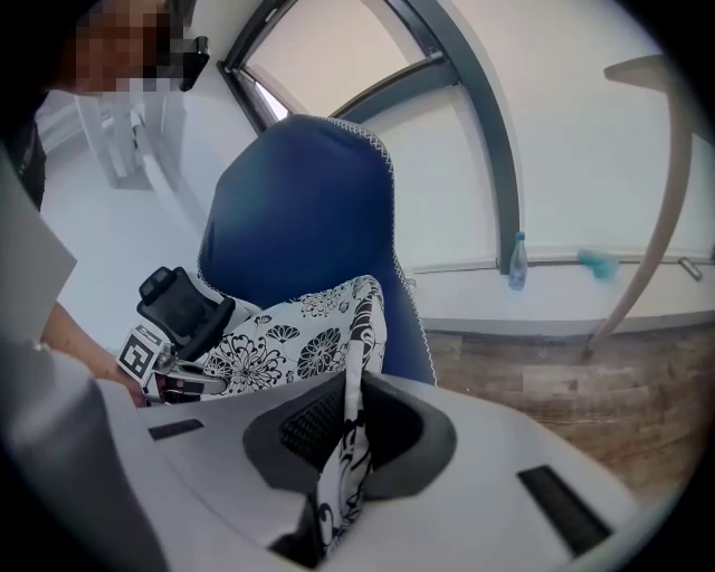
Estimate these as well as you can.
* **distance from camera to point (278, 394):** 0.074 m
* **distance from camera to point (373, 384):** 0.089 m
